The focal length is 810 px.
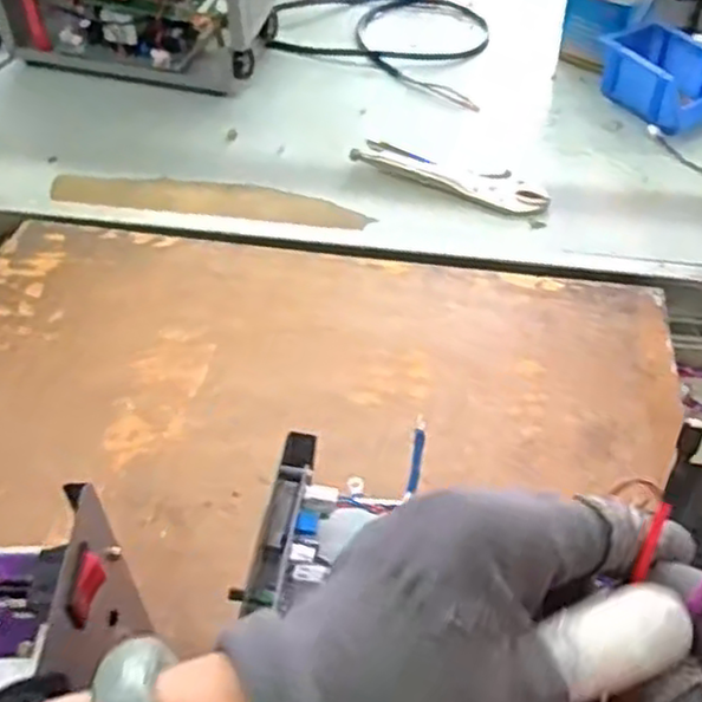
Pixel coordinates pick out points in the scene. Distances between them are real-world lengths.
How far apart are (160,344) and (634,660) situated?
56.2cm

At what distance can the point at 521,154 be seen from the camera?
2.957 feet

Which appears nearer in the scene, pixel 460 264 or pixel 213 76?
pixel 460 264

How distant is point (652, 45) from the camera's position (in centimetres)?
100.9

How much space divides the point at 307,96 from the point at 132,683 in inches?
33.73

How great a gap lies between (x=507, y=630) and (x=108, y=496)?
17.97 inches

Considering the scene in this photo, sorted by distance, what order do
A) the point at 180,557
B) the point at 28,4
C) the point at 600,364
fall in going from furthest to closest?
the point at 28,4 → the point at 600,364 → the point at 180,557

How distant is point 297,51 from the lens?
1080 millimetres

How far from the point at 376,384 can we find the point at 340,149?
332 millimetres

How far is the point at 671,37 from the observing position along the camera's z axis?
3.231 ft

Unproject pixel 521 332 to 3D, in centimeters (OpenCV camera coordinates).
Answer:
(16.1, -1.7, 73.4)

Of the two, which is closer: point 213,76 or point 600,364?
point 600,364

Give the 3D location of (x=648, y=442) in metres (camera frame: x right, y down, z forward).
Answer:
(0.249, 0.076, 0.649)

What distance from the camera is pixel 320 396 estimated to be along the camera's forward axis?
705 millimetres

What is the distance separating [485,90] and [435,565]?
93.2cm

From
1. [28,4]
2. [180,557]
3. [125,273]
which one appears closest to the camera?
[180,557]

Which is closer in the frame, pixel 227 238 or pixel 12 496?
pixel 12 496

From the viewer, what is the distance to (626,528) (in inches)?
10.17

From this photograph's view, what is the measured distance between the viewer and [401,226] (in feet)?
2.769

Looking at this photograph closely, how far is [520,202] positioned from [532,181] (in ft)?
0.124

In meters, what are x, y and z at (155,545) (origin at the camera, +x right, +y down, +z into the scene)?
(-0.135, 0.139, 0.609)

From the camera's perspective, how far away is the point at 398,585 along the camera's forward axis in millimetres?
238

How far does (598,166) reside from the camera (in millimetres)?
895
